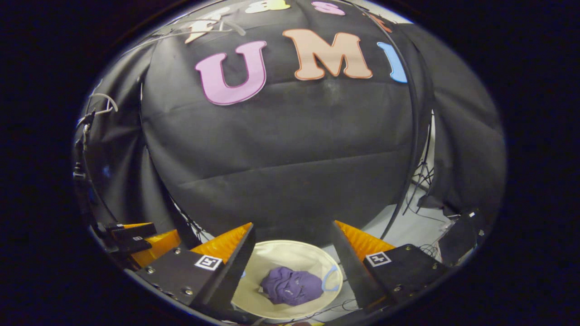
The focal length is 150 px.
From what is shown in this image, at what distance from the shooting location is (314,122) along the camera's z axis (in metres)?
0.51

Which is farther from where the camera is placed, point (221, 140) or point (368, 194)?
point (368, 194)

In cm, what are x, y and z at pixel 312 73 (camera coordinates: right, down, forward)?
(7.6, -37.8, 41.0)

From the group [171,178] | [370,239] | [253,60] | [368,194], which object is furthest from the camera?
[368,194]

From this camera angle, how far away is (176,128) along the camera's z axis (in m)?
0.43

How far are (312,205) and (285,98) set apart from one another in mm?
535

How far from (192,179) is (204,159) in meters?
0.12

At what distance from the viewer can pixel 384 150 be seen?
563 mm

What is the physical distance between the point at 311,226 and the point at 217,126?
0.72m

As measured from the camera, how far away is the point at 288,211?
660 millimetres

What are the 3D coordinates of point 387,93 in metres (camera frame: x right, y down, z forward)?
(0.423, -0.366, 0.453)

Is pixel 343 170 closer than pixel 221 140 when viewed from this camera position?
No

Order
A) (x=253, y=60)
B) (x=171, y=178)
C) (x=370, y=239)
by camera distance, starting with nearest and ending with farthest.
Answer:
(x=370, y=239) → (x=253, y=60) → (x=171, y=178)

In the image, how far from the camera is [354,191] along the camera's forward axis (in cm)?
65.3

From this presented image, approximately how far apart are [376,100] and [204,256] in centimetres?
69.6

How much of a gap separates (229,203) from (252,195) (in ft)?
0.40

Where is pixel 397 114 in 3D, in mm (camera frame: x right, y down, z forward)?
(488, -271, 493)

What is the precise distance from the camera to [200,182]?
532 mm

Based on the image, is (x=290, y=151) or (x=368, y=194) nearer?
(x=290, y=151)

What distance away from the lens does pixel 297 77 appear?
419 millimetres

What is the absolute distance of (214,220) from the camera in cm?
60.9

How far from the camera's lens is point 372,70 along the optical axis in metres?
0.41

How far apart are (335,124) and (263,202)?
18.71 inches
